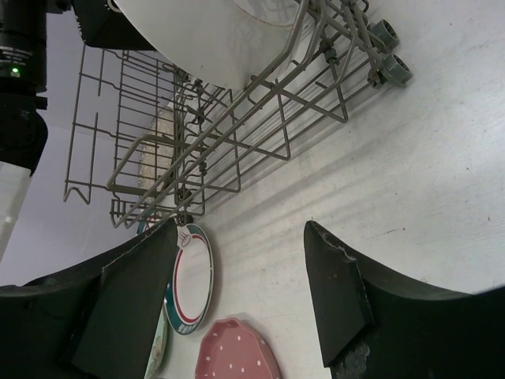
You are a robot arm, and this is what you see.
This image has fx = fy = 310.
Assuming the white plate at (223,41) does not move, does the gripper need to slide leftward to line up with it? Yep
camera-relative depth of the white plate at (223,41) versus the pink scalloped plate at (233,351): farther or closer? closer
On which side of the gripper's jaws does the pink scalloped plate at (233,351) appear in the photo, left or right? left
Within the camera frame, is the white plate at (223,41) situated up or down from the pink scalloped plate at (233,351)? up
